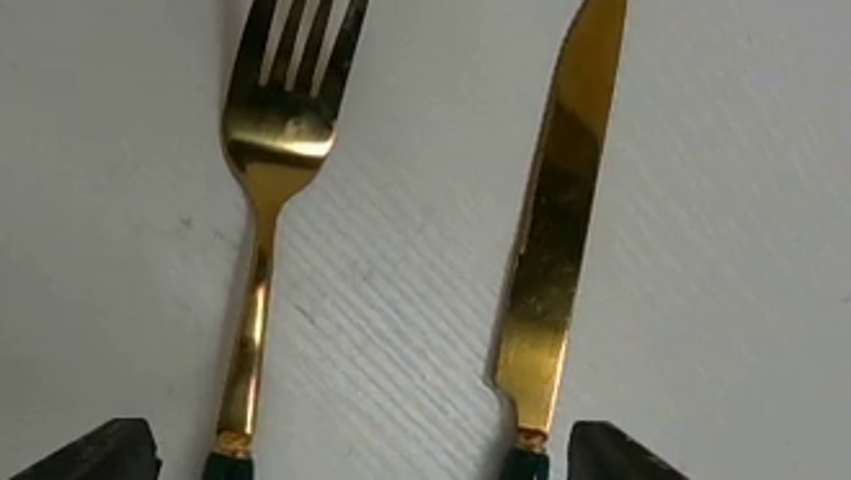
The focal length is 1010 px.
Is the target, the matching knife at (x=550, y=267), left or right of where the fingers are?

right

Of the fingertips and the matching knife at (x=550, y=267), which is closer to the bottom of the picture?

The fingertips.

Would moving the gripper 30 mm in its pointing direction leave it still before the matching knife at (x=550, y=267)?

Yes.

